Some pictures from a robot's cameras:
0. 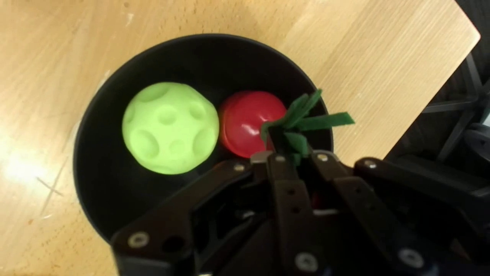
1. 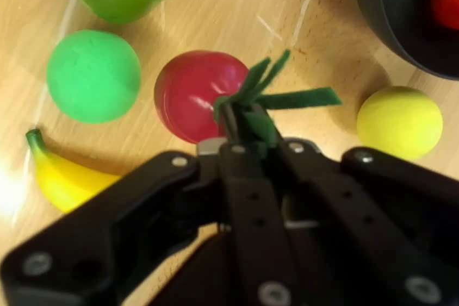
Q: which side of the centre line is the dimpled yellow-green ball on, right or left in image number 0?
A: left
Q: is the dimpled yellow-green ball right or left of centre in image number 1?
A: right
